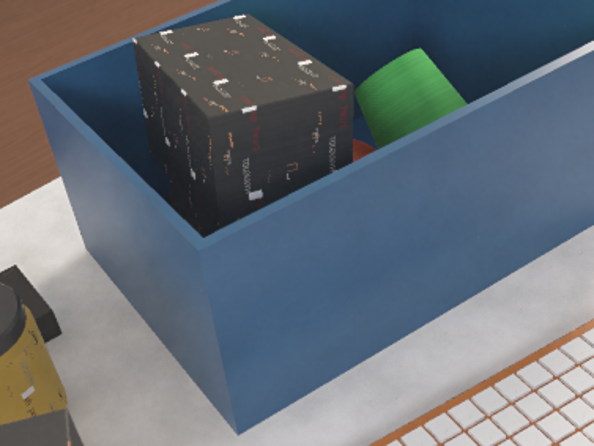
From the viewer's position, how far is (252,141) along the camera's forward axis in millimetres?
511

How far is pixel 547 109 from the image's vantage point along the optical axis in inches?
22.20

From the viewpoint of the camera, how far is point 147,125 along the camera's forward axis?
0.66 metres

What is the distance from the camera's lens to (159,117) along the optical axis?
610 mm

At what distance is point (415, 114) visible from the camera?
643mm

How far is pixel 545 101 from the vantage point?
0.56 metres

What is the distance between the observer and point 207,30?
631mm

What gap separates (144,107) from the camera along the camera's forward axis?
25.73 inches
